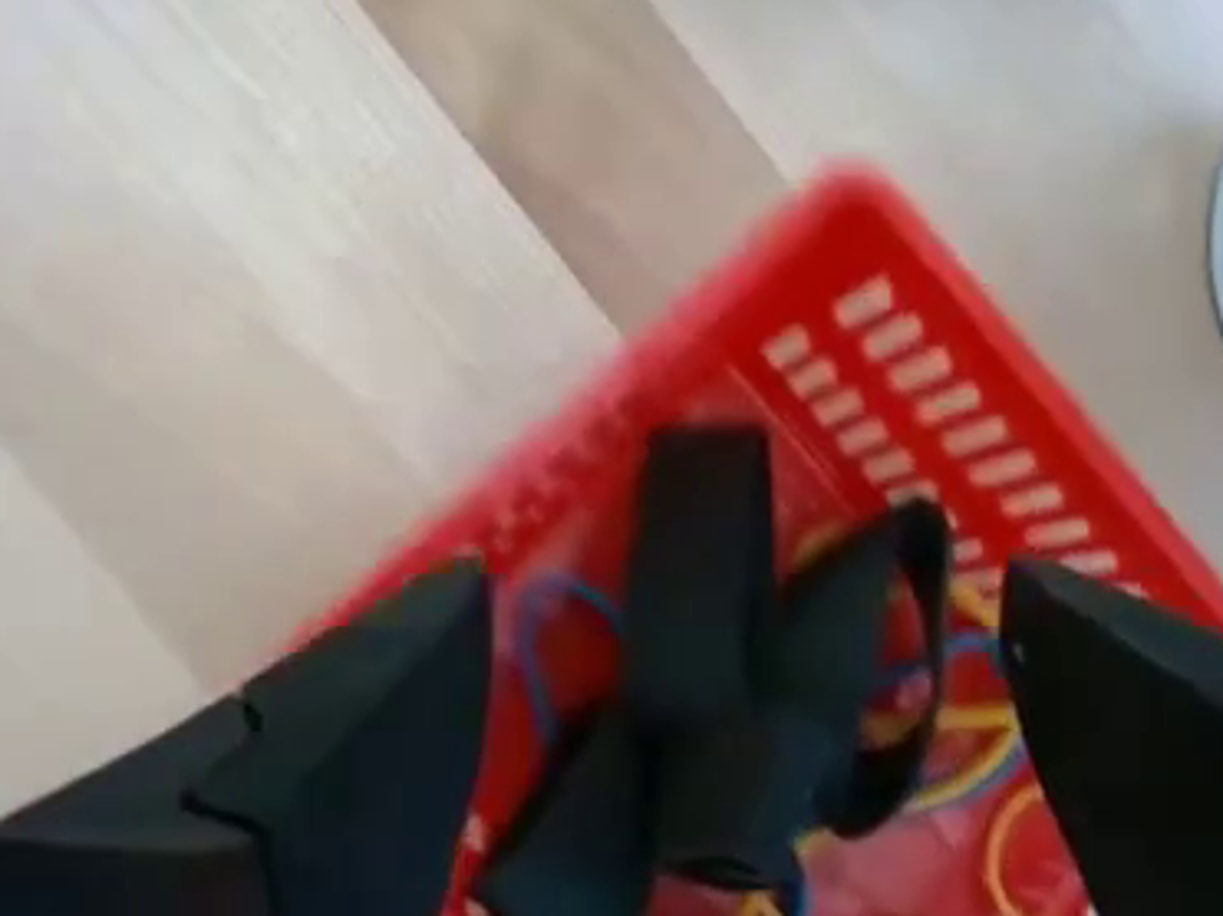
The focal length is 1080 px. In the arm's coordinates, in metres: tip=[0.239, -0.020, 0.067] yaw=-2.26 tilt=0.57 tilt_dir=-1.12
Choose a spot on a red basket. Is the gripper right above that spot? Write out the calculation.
Red basket: at (845, 341)
Going straight down, the gripper lands at: (630, 598)
Gap right in the picture ≈ 0.035 m
Gap up in the picture ≈ 0.042 m
Picture right, in the arm's axes = (cos(yaw), sin(yaw)) = (cos(-2.26), sin(-2.26)) = (-0.636, -0.772)
Picture up, in the arm's axes = (-sin(yaw), cos(yaw)) = (0.772, -0.636)
Move = gap right × picture right + gap up × picture up = 0.035 × (-0.636, -0.772) + 0.042 × (0.772, -0.636) = (0.010, -0.054) m
New position = tip + move = (0.239, -0.020) + (0.010, -0.054) = (0.249, -0.074) m
Distance to move = √(0.010² + (-0.054)²) = 0.055 m
Lined up (within 0.02 m)? 0.055 ≥ 0.02, so no
